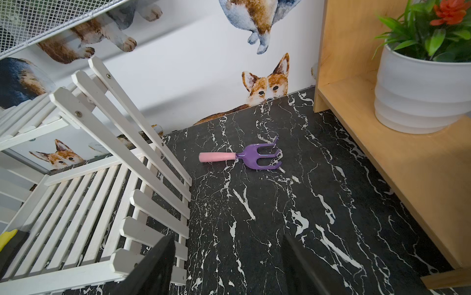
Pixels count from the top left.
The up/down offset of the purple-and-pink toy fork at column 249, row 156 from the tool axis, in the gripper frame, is 109 millimeters down.
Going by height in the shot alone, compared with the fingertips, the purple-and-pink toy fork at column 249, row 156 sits higher.
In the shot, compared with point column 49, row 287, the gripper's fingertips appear higher.
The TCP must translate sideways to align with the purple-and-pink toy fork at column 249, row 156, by 49 millimeters to the right.
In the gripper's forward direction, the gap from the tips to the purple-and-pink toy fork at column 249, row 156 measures 298 millimeters.
